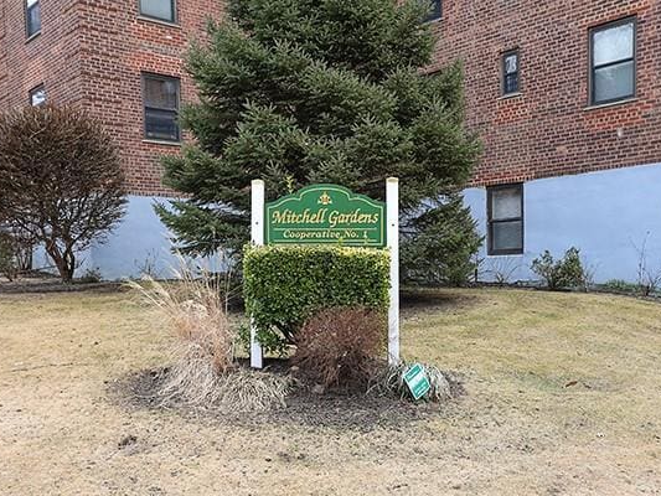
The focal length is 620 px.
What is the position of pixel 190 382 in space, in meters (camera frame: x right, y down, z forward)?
(-1.18, 1.13, 5.25)

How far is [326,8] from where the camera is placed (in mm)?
8766

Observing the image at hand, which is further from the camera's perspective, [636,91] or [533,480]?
[636,91]

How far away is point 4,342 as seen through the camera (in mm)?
7136

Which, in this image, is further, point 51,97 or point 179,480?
point 51,97

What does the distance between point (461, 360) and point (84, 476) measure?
4.00m

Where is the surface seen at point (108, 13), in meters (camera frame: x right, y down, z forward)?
(-4.93, -5.22, 13.90)

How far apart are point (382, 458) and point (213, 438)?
119 cm

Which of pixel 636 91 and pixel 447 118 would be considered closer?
pixel 447 118

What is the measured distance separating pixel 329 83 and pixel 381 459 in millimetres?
5535

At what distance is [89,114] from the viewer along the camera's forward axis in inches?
525

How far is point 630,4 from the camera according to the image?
38.3 feet

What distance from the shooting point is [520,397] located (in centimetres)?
553

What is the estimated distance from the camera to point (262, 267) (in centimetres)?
525

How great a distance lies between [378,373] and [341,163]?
3.44 metres

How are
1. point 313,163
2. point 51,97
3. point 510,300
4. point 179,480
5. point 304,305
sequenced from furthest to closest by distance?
point 51,97
point 510,300
point 313,163
point 304,305
point 179,480

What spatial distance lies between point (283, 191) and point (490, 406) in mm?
4341

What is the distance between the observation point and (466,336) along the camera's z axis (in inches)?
298

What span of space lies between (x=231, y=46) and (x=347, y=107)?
1.83 m

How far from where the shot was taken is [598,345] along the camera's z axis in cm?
753

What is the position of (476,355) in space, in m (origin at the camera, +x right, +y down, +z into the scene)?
(1.59, 1.17, 6.78)

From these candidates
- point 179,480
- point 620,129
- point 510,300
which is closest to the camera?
point 179,480

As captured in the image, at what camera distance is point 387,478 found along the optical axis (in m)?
3.87
